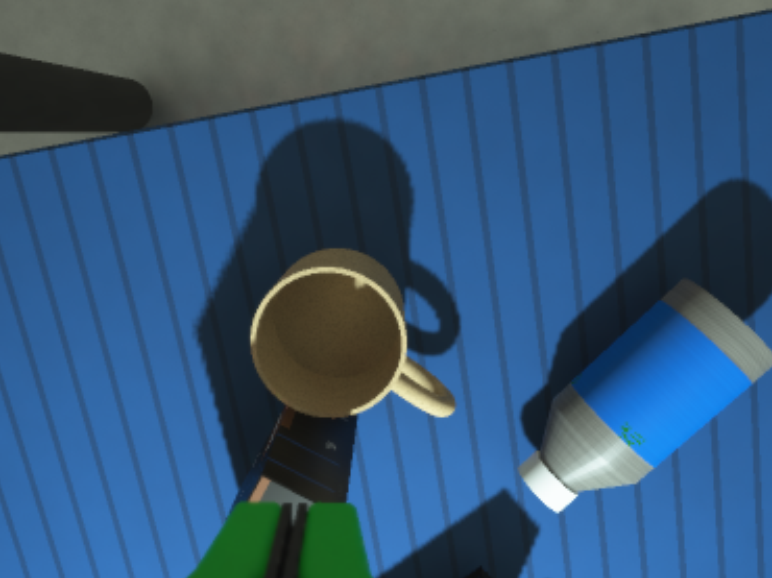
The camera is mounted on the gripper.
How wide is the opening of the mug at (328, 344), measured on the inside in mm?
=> 67 mm.
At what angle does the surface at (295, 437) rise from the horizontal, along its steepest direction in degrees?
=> 90 deg.
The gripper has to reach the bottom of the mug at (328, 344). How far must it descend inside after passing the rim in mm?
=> 51 mm.
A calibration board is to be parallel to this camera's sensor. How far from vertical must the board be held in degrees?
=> 78 deg.
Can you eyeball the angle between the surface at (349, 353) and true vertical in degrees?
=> 90 deg.
